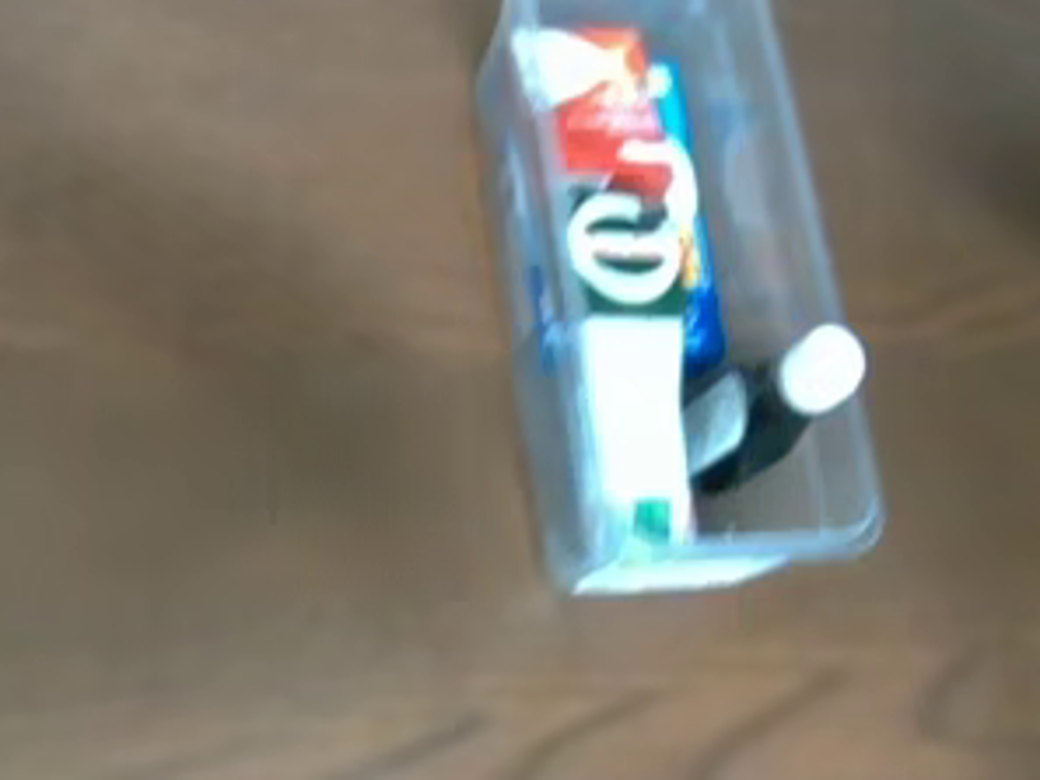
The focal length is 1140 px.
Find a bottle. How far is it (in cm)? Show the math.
Location: (754, 403)
Opposite edges: (687, 449), (863, 362)
Size in pixels = sqrt((863 - 687)^2 + (449 - 362)^2) = 196 px
Actual size ≈ 9.0 cm
Depth = focal length * actual size / size in pixels = 1140 * 9.0 / 196 = 52.3 cm
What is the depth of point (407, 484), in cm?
53.7
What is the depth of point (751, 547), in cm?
47.5
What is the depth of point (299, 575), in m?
0.510
